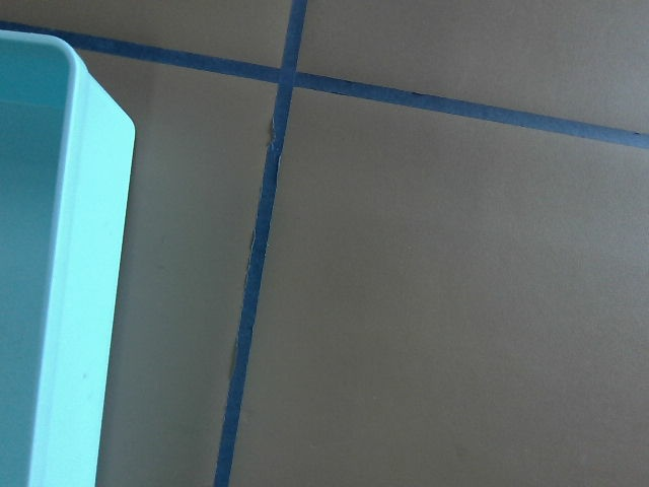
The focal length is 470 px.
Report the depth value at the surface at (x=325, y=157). Approximately 317 millimetres.
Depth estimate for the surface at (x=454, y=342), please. Approximately 324 millimetres.
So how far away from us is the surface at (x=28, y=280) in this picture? Approximately 306 millimetres.
